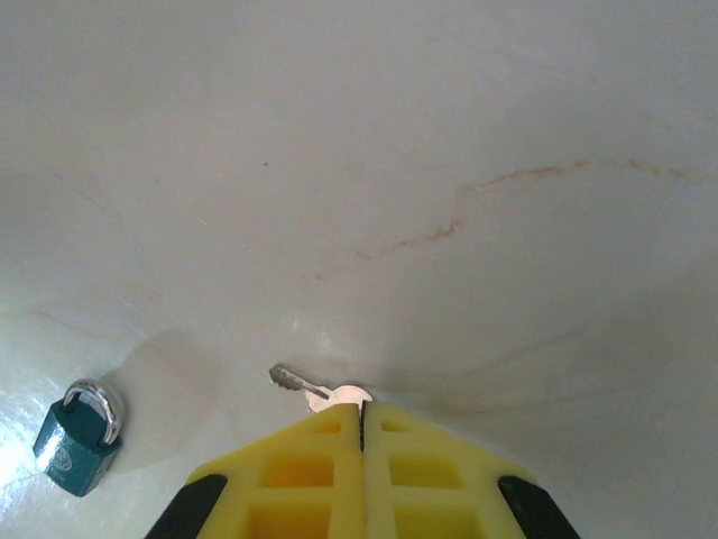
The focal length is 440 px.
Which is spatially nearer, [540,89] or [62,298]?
[540,89]

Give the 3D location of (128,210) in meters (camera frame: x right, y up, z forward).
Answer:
(-0.062, 0.016, 0.119)

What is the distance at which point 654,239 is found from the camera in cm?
7.5

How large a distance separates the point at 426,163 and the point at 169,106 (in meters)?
0.065

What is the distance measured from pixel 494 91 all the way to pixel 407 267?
0.123ft

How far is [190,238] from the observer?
11.3 cm

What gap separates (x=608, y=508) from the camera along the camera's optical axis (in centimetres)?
8.9

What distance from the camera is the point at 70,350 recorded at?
0.143 metres

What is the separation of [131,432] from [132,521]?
0.037 meters

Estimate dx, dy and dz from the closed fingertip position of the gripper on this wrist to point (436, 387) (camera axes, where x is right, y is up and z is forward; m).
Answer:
(0.016, 0.008, 0.003)

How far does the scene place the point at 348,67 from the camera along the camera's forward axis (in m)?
0.088

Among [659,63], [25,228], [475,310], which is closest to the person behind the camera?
[659,63]

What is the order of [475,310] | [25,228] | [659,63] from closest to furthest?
1. [659,63]
2. [475,310]
3. [25,228]

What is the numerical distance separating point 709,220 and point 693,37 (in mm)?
29

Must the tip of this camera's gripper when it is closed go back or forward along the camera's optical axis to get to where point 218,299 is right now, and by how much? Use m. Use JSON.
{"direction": "forward", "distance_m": 0.020}

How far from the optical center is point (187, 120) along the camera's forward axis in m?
0.105

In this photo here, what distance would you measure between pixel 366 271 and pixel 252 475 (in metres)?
0.048

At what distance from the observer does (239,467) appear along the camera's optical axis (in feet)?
0.215

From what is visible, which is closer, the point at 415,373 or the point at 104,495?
the point at 415,373

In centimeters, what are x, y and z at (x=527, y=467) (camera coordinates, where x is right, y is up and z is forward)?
(3.6, -4.2, 9.3)

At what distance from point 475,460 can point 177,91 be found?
10.1cm

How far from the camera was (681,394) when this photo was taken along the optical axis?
0.259 ft

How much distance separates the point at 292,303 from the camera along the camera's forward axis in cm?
10.6

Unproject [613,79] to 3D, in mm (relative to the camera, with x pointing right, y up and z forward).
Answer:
(42, 31, 72)

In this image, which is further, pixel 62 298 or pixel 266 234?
pixel 62 298

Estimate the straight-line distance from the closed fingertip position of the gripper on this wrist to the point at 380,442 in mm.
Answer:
22

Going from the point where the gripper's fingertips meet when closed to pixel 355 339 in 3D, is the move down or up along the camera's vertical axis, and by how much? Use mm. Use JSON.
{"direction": "up", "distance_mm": 17}
